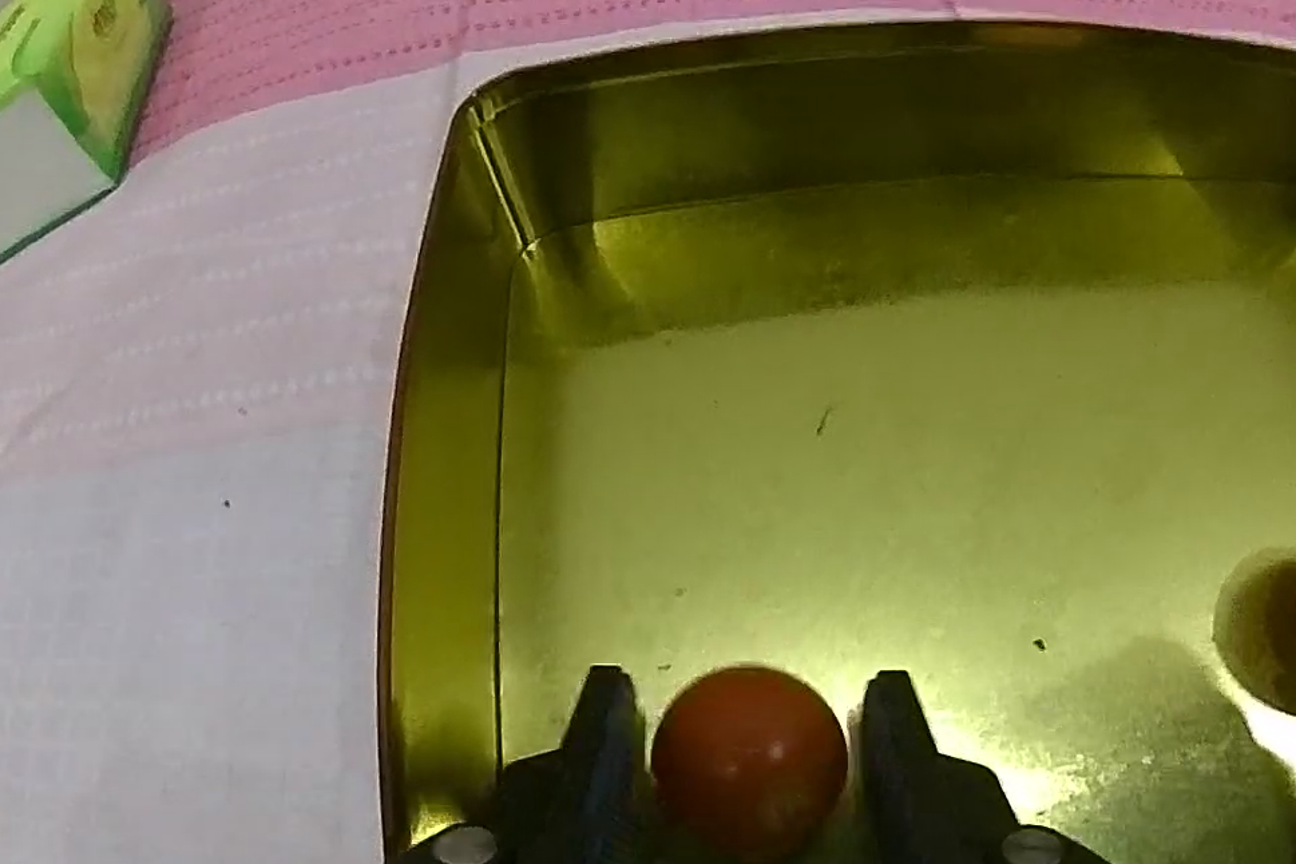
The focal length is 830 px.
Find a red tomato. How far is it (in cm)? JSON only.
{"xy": [750, 757], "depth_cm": 11.5}
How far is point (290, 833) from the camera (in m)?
0.132
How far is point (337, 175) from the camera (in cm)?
20.8
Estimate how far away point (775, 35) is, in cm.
14.8
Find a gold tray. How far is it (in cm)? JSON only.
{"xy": [981, 360], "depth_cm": 16.8}
